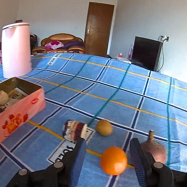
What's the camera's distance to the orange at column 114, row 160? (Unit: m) ~0.143 m
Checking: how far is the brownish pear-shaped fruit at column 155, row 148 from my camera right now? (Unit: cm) ~14.5 cm
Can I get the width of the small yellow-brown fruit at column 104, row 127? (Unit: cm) ~3.0 cm
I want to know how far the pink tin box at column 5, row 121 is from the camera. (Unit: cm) ~15.6 cm
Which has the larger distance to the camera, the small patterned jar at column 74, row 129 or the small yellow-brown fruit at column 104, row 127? The small yellow-brown fruit
